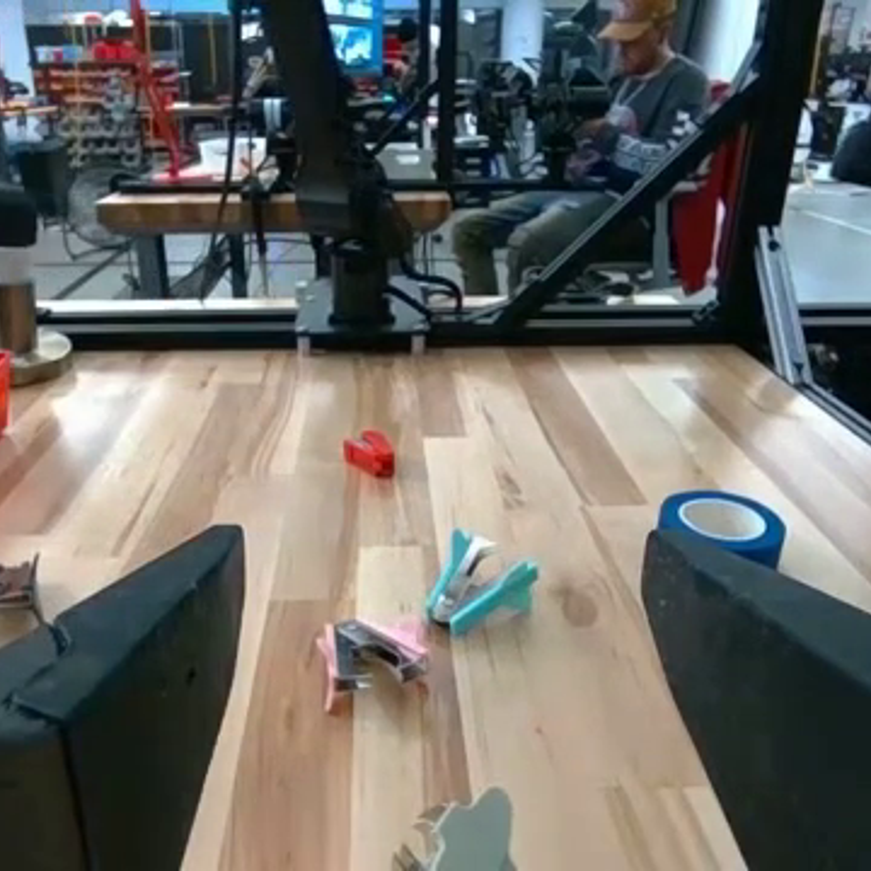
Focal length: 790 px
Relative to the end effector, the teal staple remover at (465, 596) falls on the right.
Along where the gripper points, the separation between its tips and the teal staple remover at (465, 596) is 9.6 inches.
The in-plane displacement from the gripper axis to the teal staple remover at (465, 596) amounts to 1.3 inches to the right and 5.8 inches down.
